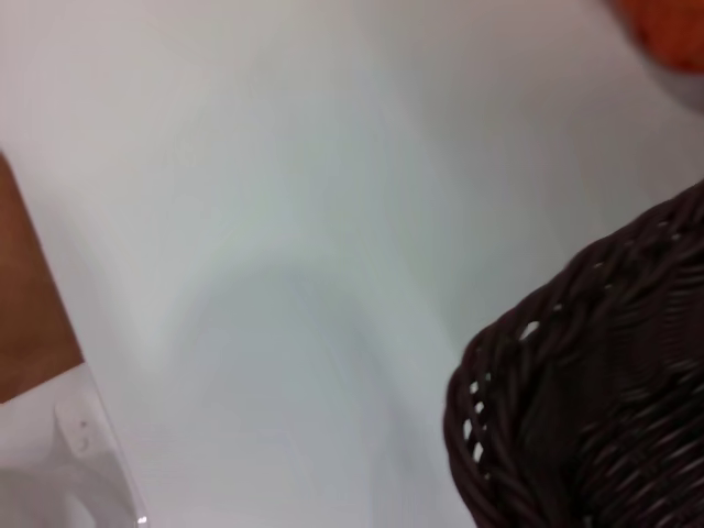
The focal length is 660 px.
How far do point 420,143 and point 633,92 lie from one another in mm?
93

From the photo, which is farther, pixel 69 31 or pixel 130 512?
pixel 69 31

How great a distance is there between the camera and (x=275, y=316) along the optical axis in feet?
0.913

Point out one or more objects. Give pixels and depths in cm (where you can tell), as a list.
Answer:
- white table [275,220]: 28.9 cm
- brown basket [594,407]
- orange basket [671,28]: 25.4 cm

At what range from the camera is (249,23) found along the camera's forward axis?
0.314 metres

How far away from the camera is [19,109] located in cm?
31.4

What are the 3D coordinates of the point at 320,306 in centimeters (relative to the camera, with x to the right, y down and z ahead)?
(-1.6, 1.7, 27.8)

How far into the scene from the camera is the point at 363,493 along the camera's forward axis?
0.258m

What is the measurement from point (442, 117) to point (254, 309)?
0.117 metres

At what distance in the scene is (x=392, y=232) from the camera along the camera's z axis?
28.3 centimetres

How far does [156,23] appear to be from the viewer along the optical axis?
319 mm

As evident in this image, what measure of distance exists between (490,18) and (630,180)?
9.7cm

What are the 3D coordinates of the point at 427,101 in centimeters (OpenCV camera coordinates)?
(3.0, -7.3, 29.6)

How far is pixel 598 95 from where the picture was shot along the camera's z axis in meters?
0.289

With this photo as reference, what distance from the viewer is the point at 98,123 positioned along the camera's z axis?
0.308 meters

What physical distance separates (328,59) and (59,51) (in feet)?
0.423

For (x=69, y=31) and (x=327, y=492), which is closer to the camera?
(x=327, y=492)
